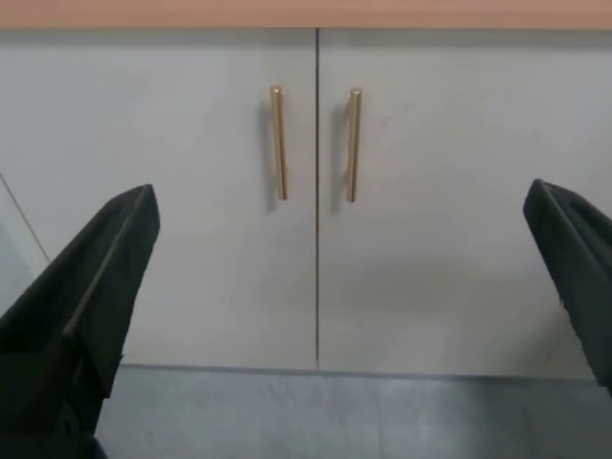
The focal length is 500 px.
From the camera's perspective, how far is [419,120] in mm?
496

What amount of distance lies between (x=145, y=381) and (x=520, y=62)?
0.88 metres

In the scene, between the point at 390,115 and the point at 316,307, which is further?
the point at 316,307

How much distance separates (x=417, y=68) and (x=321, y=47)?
91mm

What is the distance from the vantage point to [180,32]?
1.443ft

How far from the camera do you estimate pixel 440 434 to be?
3.014 ft

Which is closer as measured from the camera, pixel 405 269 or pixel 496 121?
pixel 496 121

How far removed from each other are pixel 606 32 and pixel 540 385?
29.56 inches

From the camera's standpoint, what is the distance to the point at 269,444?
36.13 inches

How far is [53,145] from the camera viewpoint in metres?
0.54

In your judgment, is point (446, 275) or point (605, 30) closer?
point (605, 30)

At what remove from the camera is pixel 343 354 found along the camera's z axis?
2.775 ft

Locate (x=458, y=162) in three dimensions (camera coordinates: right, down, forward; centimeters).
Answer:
(16.3, -7.2, 53.4)

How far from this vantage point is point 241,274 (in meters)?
0.69

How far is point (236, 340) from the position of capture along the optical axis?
823 millimetres

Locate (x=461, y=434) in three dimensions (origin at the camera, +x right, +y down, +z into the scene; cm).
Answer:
(28.5, 37.5, 91.7)

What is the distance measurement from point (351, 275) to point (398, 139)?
234mm

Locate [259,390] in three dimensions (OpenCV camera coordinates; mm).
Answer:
(-93, 316, 988)

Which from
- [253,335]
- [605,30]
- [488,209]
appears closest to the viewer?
[605,30]

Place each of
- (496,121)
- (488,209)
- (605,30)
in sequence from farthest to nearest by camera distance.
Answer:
(488,209), (496,121), (605,30)

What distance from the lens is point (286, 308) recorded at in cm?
75.1

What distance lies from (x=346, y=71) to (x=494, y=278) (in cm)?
37.4

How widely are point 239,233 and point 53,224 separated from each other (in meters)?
0.23
